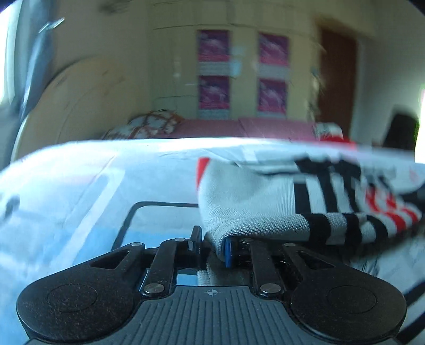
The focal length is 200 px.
(1) What is the distance between the camera and the surface at [326, 114]? I need it in centimetres. No need to be exact. Spell it out.
Solution: two hundred ninety-two centimetres
(2) What is the distance between the camera and the pale blue sheet seen at [79, 185]? I need it in centimetres. No need to be exact. Spell it out.
Solution: twenty-seven centimetres
(3) What is the distance between the camera and the surface at [64, 85]? I need it in centimetres. No need to be exact. Spell it out.
Solution: eighty-two centimetres
(4) What is the distance between the camera and the surface at [362, 177]? I need it in centimetres. No need to be exact. Spell it out.
Solution: twenty-seven centimetres
